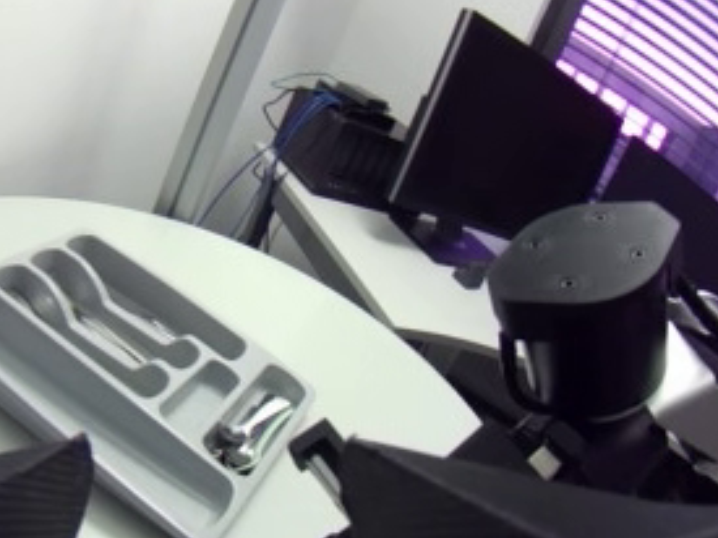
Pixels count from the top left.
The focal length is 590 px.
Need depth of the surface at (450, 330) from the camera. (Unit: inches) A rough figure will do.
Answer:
44
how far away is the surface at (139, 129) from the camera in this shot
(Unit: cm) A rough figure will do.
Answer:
114
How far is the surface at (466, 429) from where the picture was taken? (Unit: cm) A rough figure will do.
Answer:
84
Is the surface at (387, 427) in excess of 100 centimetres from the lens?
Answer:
nope
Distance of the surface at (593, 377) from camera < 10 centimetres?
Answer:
nope
